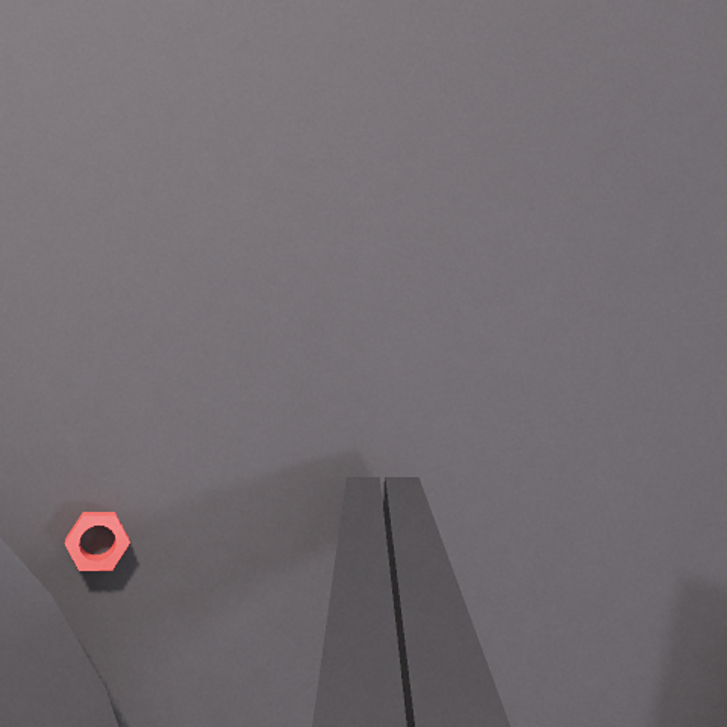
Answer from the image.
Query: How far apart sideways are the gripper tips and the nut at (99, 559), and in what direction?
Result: left by 5.2 centimetres
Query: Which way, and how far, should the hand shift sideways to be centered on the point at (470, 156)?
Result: right by 2.1 centimetres
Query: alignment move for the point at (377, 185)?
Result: left by 0.0 centimetres; up by 5.1 centimetres
